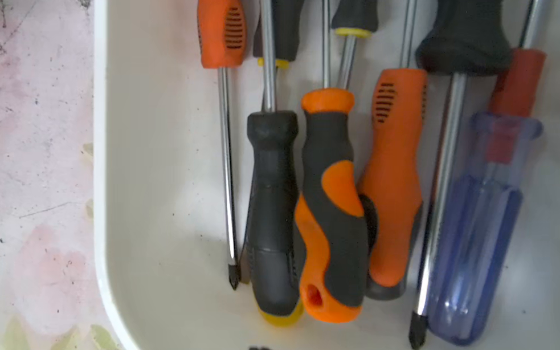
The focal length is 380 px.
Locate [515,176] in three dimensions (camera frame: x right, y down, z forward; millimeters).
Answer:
(80, 0, 164)

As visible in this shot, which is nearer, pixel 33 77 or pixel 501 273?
pixel 501 273

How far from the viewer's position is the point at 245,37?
0.168 meters

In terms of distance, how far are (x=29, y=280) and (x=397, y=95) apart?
22.4cm

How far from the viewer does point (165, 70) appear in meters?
0.161

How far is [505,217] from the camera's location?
0.164 metres

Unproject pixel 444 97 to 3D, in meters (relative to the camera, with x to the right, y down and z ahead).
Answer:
(0.059, -0.028, 0.167)

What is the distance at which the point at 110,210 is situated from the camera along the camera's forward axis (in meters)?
0.131

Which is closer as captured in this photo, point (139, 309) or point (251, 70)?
point (139, 309)

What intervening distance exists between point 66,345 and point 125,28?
18.7cm

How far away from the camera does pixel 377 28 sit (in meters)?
0.173

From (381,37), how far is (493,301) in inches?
4.04

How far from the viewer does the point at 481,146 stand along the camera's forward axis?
0.162 m

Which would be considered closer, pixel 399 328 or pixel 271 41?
pixel 271 41

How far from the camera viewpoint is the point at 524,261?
168 mm

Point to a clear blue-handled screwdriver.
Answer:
(474, 233)

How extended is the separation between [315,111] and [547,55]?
8.0 centimetres

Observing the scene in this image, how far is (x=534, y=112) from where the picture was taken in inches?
6.52
